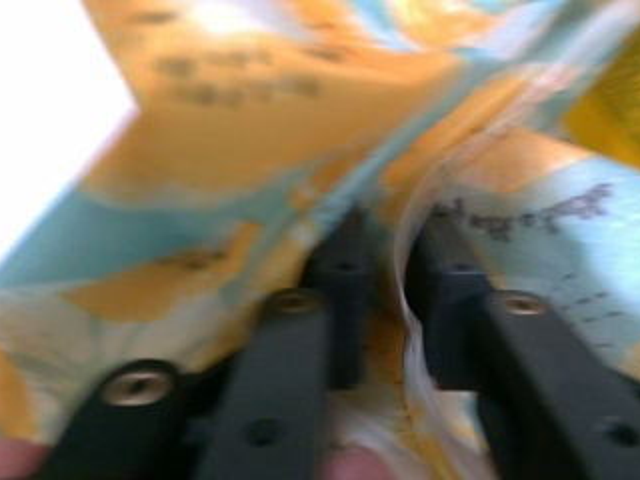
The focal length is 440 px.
Compare the depth of the spot at (x=521, y=379) and the spot at (x=427, y=325); which is closer to the camera?
spot at (x=521, y=379)
Along the viewing direction, how far away is the spot at (x=487, y=369), in cm? Number only.
6.7
What's the distance from my viewpoint to the spot at (x=567, y=245), in cm? Number only.
9.2
What's the z-distance of the spot at (x=337, y=209) from the camera, in cm? Number only.
9.5
Find the distance between the spot at (x=295, y=167) and the camera. In cm, please. Number only.
9.3
